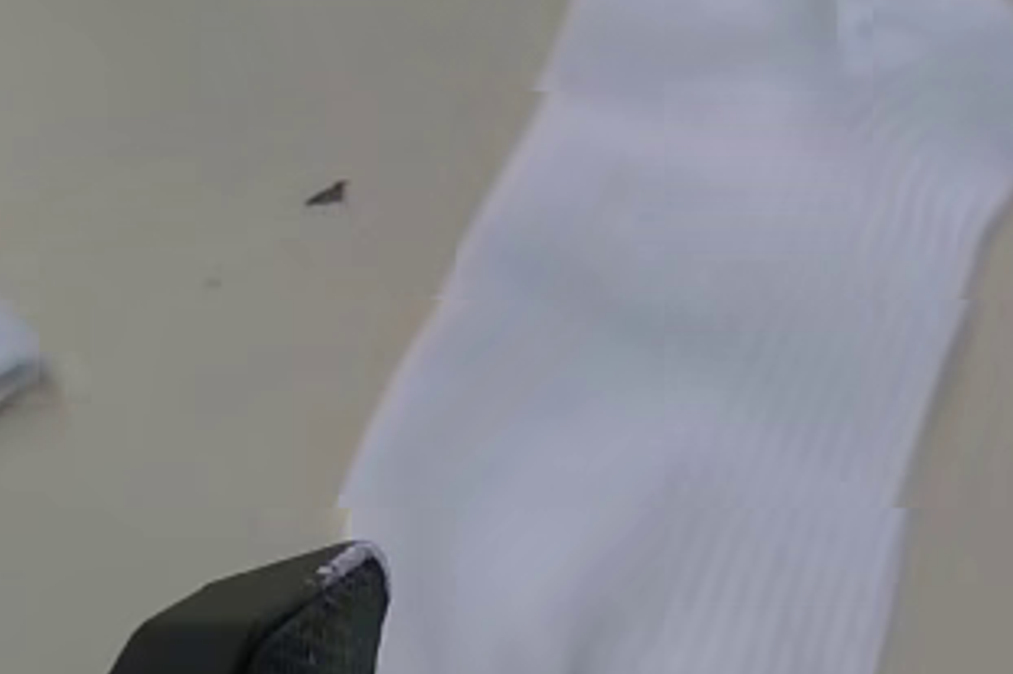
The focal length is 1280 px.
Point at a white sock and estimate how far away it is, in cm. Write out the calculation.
Pixel: (623, 486)
Edge pixels: (432, 325), (904, 476)
Size in pixels = √((904 − 432)² + (476 − 325)²) = 496 px
Physical size ≈ 7.5 cm
Distance = focal length × physical size ÷ size in pixels = 1280 × 7.5 ÷ 496 = 19.4 cm
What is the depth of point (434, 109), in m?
0.193
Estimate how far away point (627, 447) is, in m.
0.181
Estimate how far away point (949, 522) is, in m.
0.196
